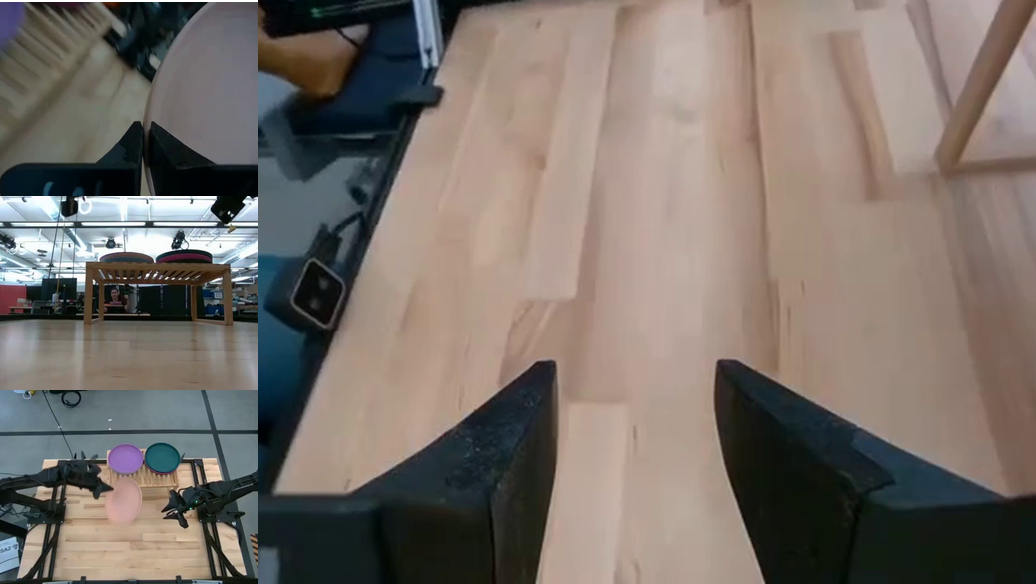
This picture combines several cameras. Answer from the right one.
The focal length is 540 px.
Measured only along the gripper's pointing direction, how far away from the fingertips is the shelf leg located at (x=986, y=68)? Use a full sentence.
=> The along-axis distance from the fingertips to the shelf leg located at (x=986, y=68) works out to 255 mm.
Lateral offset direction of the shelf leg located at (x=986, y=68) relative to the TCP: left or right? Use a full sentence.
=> To bring the tool in line with the shelf leg located at (x=986, y=68), nudge it right.
